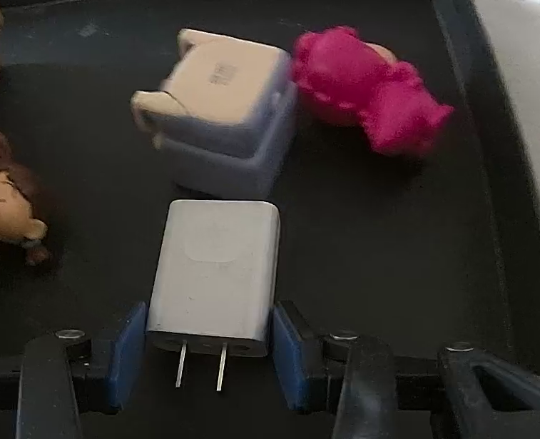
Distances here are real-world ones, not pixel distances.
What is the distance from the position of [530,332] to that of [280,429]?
7.4 cm

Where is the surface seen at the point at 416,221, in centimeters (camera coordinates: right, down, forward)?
(4.9, 0.1, 17.1)

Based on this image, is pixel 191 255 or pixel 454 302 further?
pixel 454 302

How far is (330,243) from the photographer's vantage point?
0.17 m

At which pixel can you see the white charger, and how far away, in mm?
[215,278], 128 mm

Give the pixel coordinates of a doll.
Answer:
(3,224)

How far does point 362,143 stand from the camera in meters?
0.19

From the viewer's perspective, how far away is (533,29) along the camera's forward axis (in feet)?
0.74

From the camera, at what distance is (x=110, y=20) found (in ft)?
0.81

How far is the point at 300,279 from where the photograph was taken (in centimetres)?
16.3

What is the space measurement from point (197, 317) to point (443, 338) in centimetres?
7.4

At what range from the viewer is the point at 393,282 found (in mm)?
160

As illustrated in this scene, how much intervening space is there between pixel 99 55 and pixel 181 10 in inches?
1.85

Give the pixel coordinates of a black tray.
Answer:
(491,113)

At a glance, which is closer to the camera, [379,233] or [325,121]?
[379,233]

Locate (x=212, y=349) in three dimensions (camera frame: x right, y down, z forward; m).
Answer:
(-0.014, 0.032, 0.128)

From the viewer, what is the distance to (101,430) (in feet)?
0.46

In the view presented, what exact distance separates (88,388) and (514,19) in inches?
9.64

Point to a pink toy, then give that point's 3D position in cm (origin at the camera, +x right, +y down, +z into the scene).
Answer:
[367,96], at (3.3, -4.1, 17.5)

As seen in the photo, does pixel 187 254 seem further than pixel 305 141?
No

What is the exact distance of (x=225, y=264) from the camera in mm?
129

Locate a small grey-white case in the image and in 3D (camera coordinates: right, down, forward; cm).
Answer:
(222,110), at (-1.4, -3.2, 15.4)
